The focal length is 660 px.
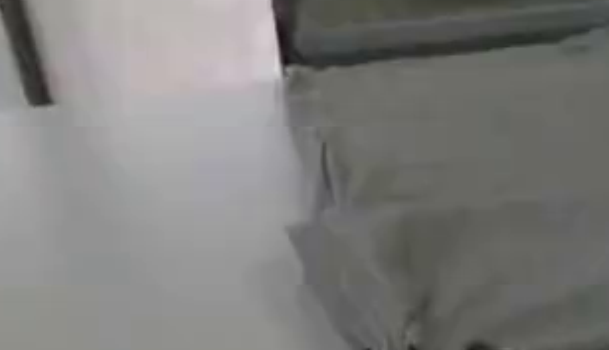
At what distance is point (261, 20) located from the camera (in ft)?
5.66

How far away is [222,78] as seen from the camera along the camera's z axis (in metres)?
1.80

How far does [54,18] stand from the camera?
69.88 inches

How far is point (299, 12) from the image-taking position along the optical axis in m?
1.16

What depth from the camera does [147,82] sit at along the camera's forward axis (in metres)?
1.82

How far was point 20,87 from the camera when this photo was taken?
186.0cm

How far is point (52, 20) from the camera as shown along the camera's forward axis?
1778mm
